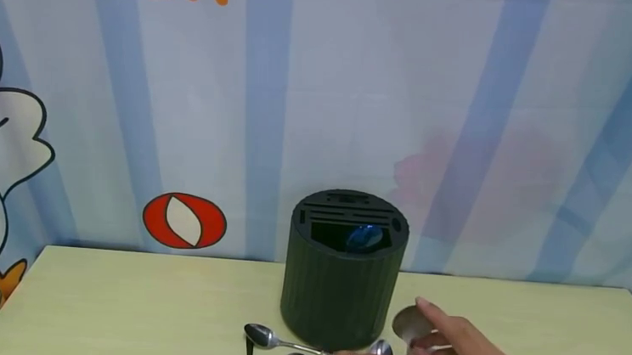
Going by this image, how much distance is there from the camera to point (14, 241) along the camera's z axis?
644 mm

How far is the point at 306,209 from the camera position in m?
0.589

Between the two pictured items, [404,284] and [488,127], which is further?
[404,284]

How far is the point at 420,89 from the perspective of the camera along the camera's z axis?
58.7 centimetres

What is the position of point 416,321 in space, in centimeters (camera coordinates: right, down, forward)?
(9.4, 15.3, 44.6)

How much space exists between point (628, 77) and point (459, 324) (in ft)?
1.360

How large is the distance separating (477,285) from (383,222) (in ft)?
0.989

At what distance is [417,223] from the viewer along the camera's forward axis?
72.9 cm

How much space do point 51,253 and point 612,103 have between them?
868mm

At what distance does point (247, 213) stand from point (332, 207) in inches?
6.70

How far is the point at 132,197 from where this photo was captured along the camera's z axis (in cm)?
68.2

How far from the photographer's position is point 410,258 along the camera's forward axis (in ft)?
2.594

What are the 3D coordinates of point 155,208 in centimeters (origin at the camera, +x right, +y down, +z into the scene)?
(-26.3, 5.6, 69.3)

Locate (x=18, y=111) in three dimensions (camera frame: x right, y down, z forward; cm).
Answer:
(-43.6, -10.8, 58.4)

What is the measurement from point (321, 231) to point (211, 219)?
20.0 centimetres

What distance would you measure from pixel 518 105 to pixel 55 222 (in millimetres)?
746

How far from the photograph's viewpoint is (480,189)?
26.92 inches

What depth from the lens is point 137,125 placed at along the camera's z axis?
23.43 inches

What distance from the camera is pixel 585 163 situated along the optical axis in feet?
2.222
